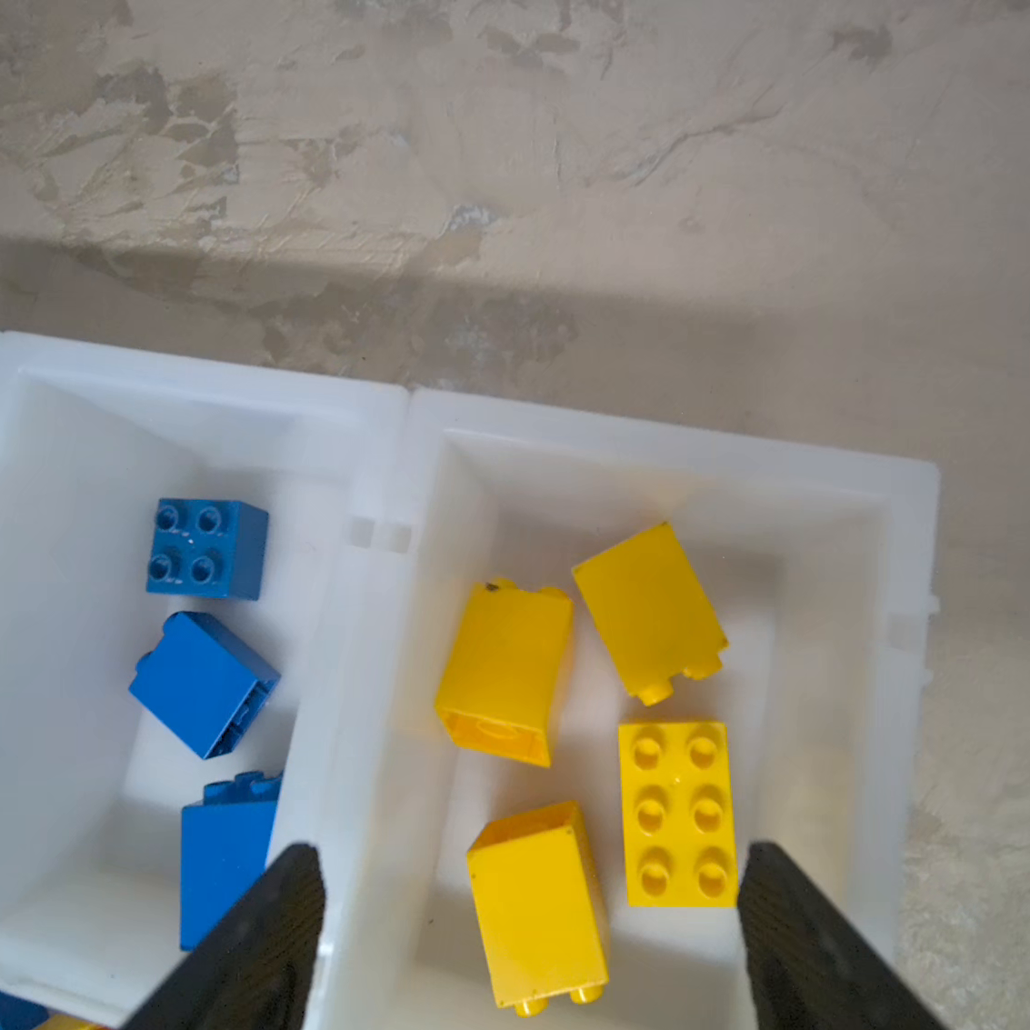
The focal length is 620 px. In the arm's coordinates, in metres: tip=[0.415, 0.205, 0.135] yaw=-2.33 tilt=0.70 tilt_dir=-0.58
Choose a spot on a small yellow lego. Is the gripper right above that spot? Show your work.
Small yellow lego: at (533, 869)
Going straight down, the gripper lands at: (578, 778)
Gap right in the image ≈ -0.011 m
Gap up in the image ≈ -0.019 m
Image right, in the arm's axes = (cos(yaw), sin(yaw)) = (cos(-2.33), sin(-2.33)) = (-0.688, -0.725)
Image up, in the arm's axes = (-sin(yaw), cos(yaw)) = (0.725, -0.688)
Move = gap right · image right + gap up · image up = -0.011 · (-0.688, -0.725) + (-0.019) · (0.725, -0.688) = (-0.006, 0.021) m
Target = tip + move = (0.415, 0.205) + (-0.006, 0.021) = (0.409, 0.226) m
Distance to move = √((-0.006)² + 0.021²) = 0.022 m
Lined up (within 0.02 m)? 0.022 ≥ 0.02, so no
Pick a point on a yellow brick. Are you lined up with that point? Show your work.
Yellow brick: at (678, 824)
Going straight down, the gripper lands at: (578, 778)
Gap right in the image ≈ 0.030 m
Gap up in the image ≈ -0.009 m
Image right, in the arm's axes = (cos(yaw), sin(yaw)) = (cos(-2.33), sin(-2.33)) = (-0.688, -0.725)
Image up, in the arm's axes = (-sin(yaw), cos(yaw)) = (0.725, -0.688)
Move = gap right · image right + gap up · image up = 0.030 · (-0.688, -0.725) + (-0.009) · (0.725, -0.688) = (-0.027, -0.016) m
Target = tip + move = (0.415, 0.205) + (-0.027, -0.016) = (0.388, 0.189) m
Distance to move = √((-0.027)² + (-0.016)²) = 0.031 m
Lined up (within 0.02 m)? 0.031 ≥ 0.02, so no
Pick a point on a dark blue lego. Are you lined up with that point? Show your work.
Dark blue lego: at (211, 535)
Going straight down, the gripper lands at: (578, 778)
Gap right in the image ≈ -0.122 m
Gap up in the image ≈ 0.076 m
Image right, in the arm's axes = (cos(yaw), sin(yaw)) = (cos(-2.33), sin(-2.33)) = (-0.688, -0.725)
Image up, in the arm's axes = (-sin(yaw), cos(yaw)) = (0.725, -0.688)
Move = gap right · image right + gap up · image up = -0.122 · (-0.688, -0.725) + 0.076 · (0.725, -0.688) = (0.139, 0.036) m
Target = tip + move = (0.415, 0.205) + (0.139, 0.036) = (0.554, 0.241) m
Distance to move = √(0.139² + 0.036²) = 0.144 m
Lined up (within 0.02 m)? 0.144 ≥ 0.02, so no
